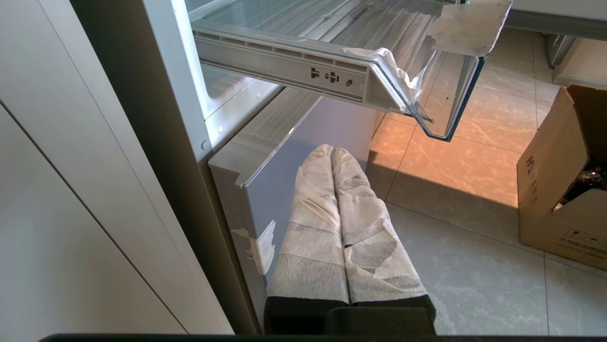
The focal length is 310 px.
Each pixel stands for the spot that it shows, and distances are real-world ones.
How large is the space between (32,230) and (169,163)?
0.14m

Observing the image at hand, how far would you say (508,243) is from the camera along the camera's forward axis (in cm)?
116.7

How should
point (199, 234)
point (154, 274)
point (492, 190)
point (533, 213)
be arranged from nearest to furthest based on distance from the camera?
1. point (154, 274)
2. point (199, 234)
3. point (533, 213)
4. point (492, 190)

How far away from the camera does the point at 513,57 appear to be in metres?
2.18

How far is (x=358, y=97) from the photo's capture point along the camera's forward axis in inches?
11.16

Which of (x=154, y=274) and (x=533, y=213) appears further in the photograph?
(x=533, y=213)

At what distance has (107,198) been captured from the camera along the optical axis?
0.27 meters

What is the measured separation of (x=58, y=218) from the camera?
238mm

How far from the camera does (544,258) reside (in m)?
1.13

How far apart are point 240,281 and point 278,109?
0.977 feet

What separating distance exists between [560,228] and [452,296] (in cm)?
42.9

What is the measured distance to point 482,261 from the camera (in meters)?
1.12

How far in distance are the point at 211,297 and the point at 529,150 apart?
145.1 cm

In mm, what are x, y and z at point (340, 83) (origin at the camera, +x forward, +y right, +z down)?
(283, 33, -83)

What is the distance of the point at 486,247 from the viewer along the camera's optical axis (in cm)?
115.8

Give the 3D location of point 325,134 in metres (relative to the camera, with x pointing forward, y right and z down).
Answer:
(0.508, 0.034, -0.065)

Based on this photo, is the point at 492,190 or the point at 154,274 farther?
the point at 492,190

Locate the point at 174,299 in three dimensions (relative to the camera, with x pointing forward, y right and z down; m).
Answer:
(0.415, -0.174, 0.168)

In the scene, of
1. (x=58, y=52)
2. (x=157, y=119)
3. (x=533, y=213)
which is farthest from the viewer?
(x=533, y=213)

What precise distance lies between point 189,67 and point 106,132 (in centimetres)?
9.0

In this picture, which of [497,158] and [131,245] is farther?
[497,158]

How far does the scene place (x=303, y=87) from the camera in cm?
30.8

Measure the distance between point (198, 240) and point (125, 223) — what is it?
6.44 inches
